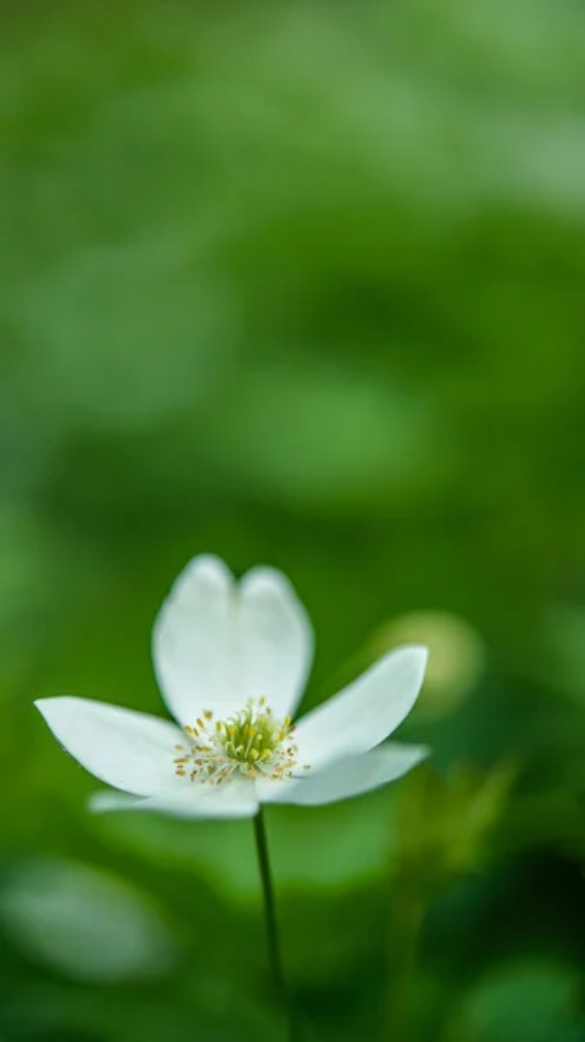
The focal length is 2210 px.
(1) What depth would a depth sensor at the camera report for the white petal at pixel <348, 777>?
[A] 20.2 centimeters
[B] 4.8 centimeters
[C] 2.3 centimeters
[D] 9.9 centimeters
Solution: A
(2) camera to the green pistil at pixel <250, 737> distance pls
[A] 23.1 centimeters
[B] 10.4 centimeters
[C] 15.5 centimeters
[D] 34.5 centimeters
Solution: A
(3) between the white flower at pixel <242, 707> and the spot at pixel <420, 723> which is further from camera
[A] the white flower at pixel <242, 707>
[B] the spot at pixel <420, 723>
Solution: B
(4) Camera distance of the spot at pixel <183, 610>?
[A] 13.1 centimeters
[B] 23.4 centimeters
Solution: B
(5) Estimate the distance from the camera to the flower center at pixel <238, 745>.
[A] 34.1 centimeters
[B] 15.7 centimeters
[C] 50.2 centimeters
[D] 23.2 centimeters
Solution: D
